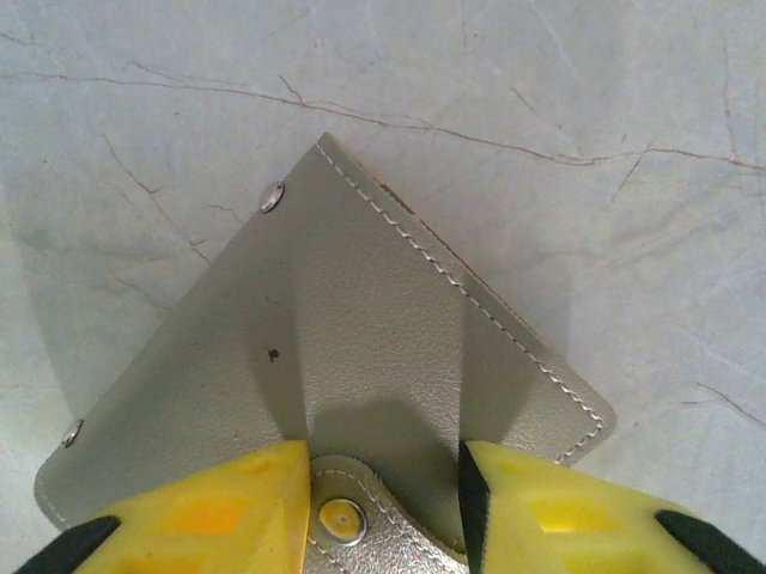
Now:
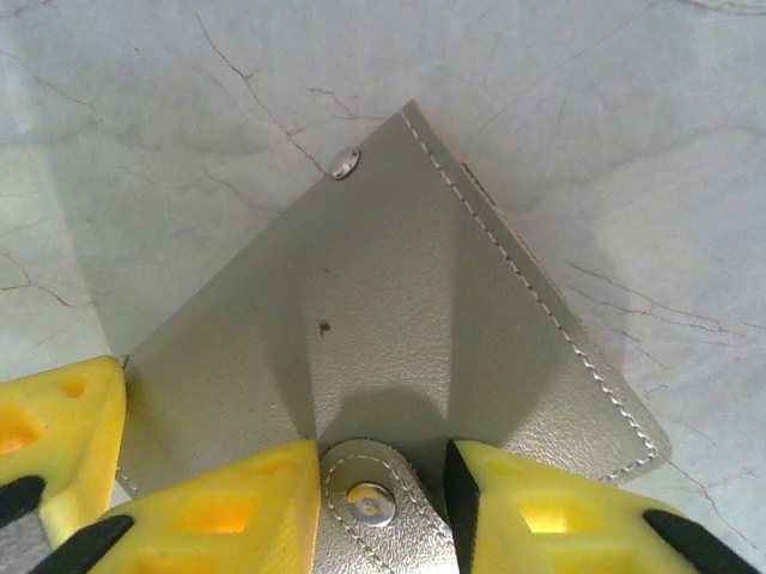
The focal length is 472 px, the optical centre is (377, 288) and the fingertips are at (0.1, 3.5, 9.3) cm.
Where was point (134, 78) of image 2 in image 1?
[43, 187]
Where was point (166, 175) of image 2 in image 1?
[75, 276]
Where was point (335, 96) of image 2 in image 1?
[234, 212]
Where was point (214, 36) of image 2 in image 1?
[121, 155]
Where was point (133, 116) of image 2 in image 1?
[41, 222]
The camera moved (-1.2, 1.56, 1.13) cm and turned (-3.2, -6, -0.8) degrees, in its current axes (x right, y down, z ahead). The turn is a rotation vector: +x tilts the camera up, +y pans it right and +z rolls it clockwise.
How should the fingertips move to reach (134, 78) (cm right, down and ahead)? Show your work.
Match in image 1: (43, 187)
Lens distortion: small
Without the rotation = (43, 187) rotated by (3.2, 6, 0.8) degrees = (110, 162)
Disparity in y = 162 − 78 = 84 px
Pixels from centre = 162 − 288 = -126 px
Depth = (focal length × move down − pixels from centre × move ahead) / disparity = (472 × 1.56 − (-126) × 1.13) / 84 = (736.32 − (-142.38)) / 84 = 878.7 / 84 = 10.5 cm
Right of the camera = (x − centre x) × depth / focal length = (134 − 377) × 10.5 / 472 = -5.4 cm
Down from the camera = (y − centre y) × depth / focal length = (78 − 288) × 10.5 / 472 = -4.7 cm
From the fingertips = (right, down, depth) − fingertips = (-5.4, -4.7, 10.5) − (0.1, 3.5, 9.3) = (-5.5, -8.2, 1.2) cm
Would the fingertips close on that exact spot? no
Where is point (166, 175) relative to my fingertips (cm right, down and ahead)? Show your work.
Match in image 1: (75, 276)
Lens distortion: small
Without the rotation = (75, 276) rotated by (3.2, 6, 0.8) degrees = (140, 247)
Disparity in y = 247 − 175 = 72 px
Pixels from centre = 247 − 288 = -41 px
Depth = (focal length × move down − pixels from centre × move ahead) / disparity = (472 × 1.56 − (-41) × 1.13) / 72 = (736.32 − (-46.33)) / 72 = 782.65 / 72 = 10.9 cm
Right of the camera = (x − centre x) × depth / focal length = (166 − 377) × 10.9 / 472 = -4.9 cm
Down from the camera = (y − centre y) × depth / focal length = (175 − 288) × 10.9 / 472 = -2.6 cm
From the fingertips = (right, down, depth) − fingertips = (-4.9, -2.6, 10.9) − (0.1, 3.5, 9.3) = (-5.0, -6.1, 1.6) cm
Would the fingertips close on that exact spot? no
